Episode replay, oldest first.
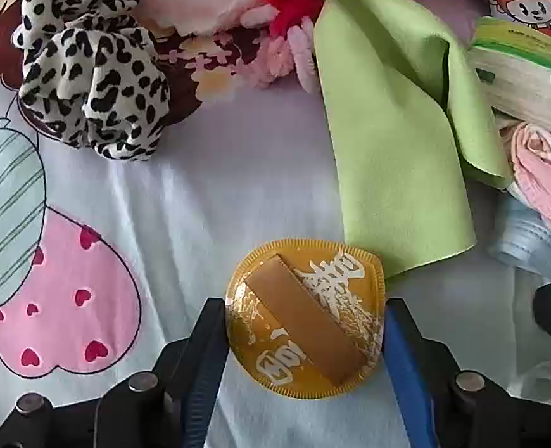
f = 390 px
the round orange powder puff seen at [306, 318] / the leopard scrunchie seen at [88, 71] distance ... 4 inches.
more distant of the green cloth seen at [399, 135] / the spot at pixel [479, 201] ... The spot at pixel [479, 201].
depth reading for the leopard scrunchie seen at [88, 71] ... 4 inches.
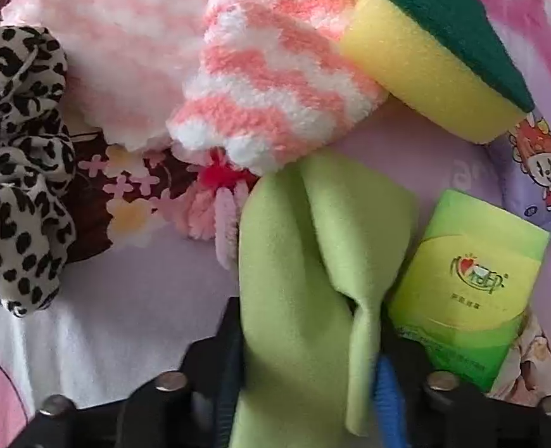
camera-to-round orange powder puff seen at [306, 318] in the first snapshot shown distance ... 4 inches.
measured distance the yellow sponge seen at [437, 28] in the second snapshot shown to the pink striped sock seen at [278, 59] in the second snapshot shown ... 2 inches.
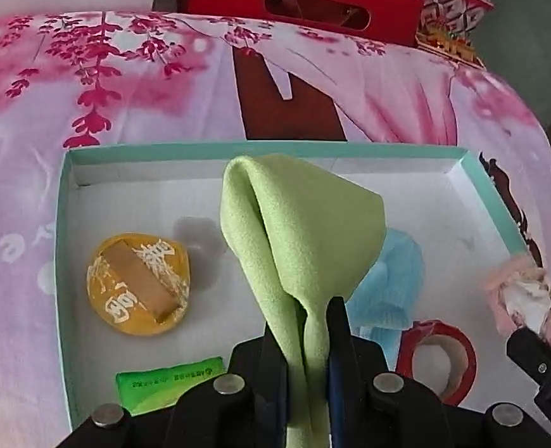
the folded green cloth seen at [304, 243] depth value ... 4 inches.
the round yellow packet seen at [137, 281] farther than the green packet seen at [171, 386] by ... 1 inch.
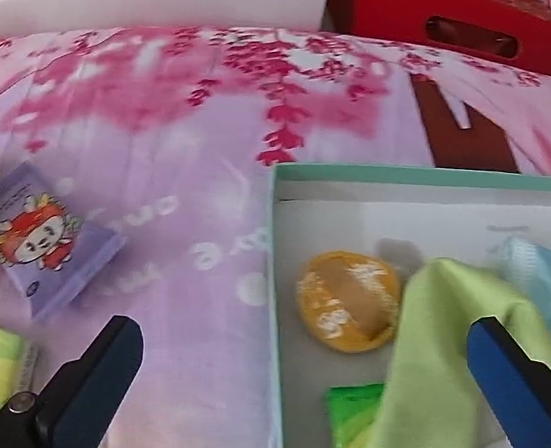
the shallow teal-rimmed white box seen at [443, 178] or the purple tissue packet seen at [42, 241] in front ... The purple tissue packet.
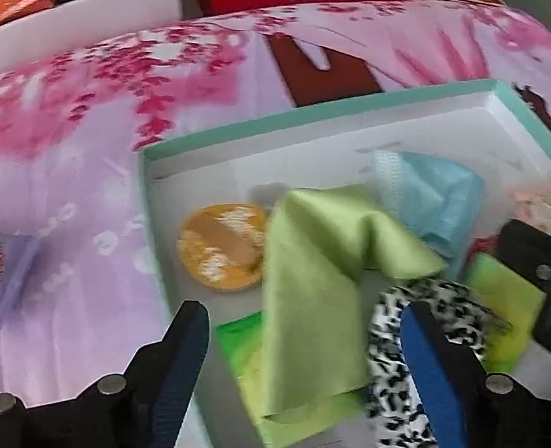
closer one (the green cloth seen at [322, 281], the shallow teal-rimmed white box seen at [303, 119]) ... The green cloth.
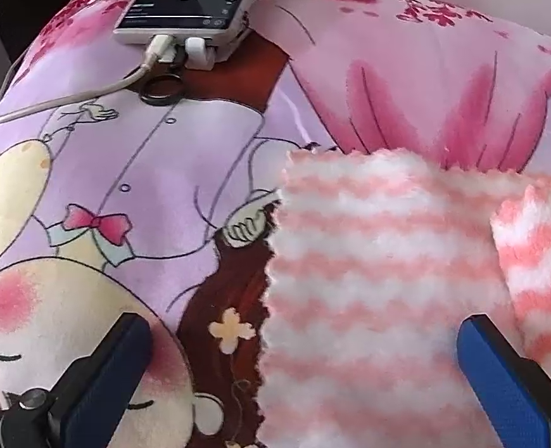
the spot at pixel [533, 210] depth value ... 4 inches.
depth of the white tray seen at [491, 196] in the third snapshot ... 11 inches.
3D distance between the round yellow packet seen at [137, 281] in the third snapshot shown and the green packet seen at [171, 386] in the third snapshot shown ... 2 inches.
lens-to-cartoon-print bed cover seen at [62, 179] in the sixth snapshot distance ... 5 inches.
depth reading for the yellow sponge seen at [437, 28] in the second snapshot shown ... 4 inches.
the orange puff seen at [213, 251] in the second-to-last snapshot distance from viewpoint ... 8 inches.
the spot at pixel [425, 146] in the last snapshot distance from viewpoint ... 6 inches.
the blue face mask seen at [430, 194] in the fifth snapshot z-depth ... 8 inches.
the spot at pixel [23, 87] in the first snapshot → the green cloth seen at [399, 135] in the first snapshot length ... 4 inches.
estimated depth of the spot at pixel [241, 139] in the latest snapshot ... 6 inches.
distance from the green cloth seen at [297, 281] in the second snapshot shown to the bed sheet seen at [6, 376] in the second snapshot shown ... 4 inches.
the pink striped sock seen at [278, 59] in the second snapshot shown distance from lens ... 4 inches.
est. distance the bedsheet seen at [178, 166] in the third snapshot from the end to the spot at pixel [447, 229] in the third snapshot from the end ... 7 inches.
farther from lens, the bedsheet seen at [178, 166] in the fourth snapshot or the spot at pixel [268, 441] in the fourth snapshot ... The bedsheet seen at [178, 166] in the fourth snapshot.
